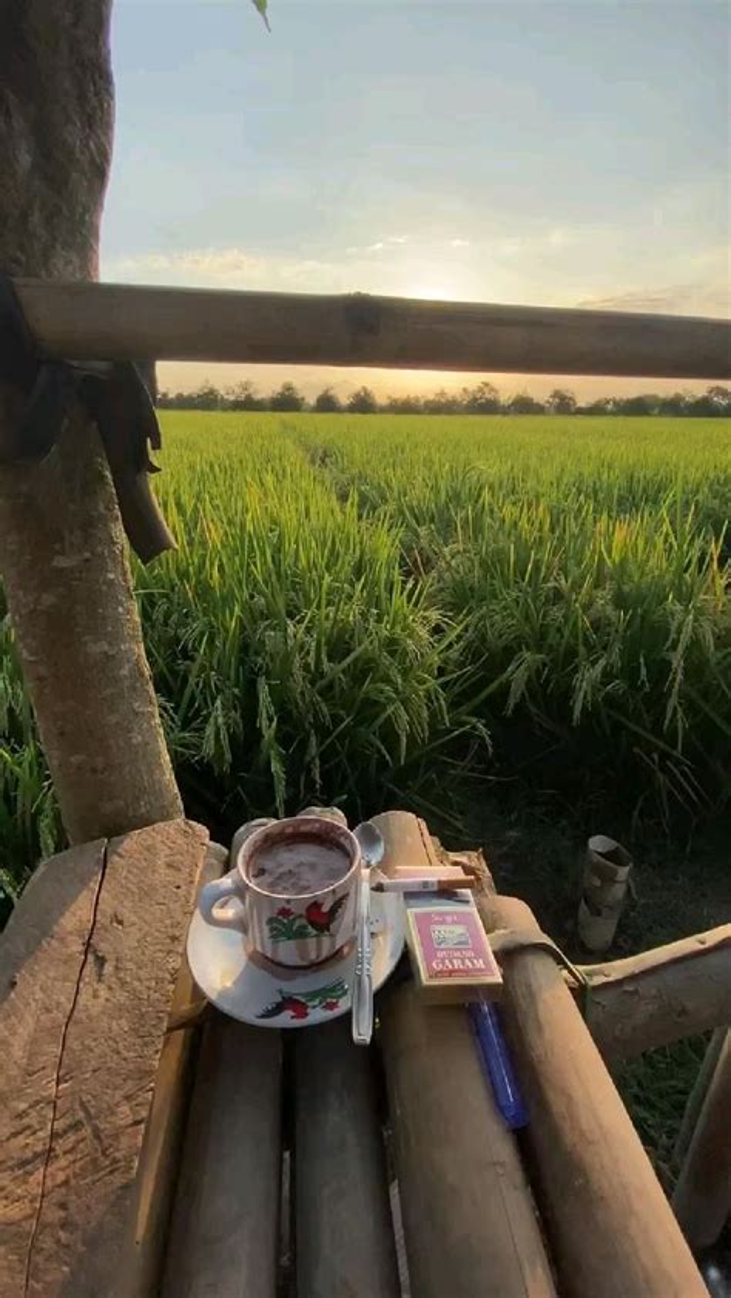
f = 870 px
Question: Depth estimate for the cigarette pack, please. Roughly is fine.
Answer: approx. 0.57 metres

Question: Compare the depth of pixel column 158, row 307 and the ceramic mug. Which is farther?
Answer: the ceramic mug

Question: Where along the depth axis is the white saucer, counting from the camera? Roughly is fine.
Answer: approx. 0.56 metres

